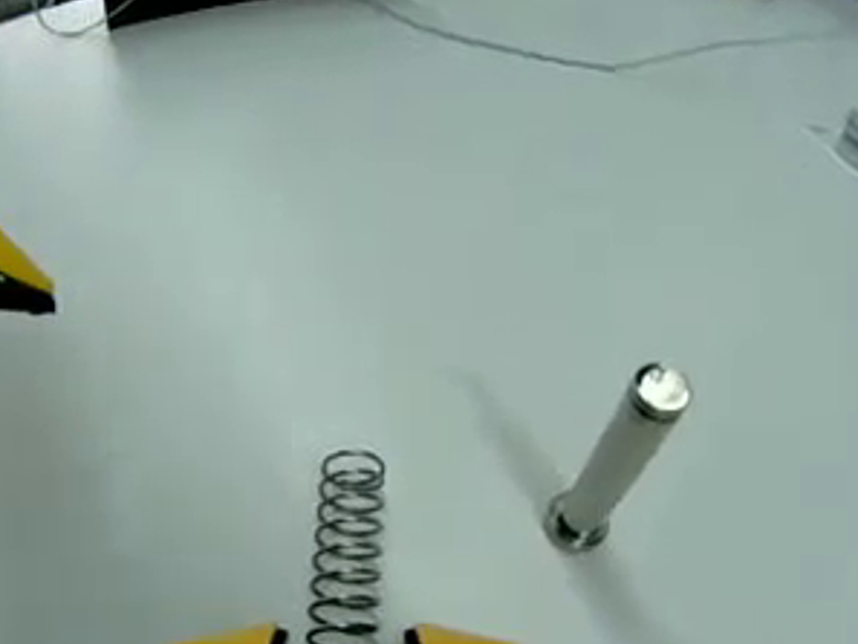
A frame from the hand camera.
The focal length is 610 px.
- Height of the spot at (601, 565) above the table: 0 centimeters
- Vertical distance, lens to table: 14 centimeters
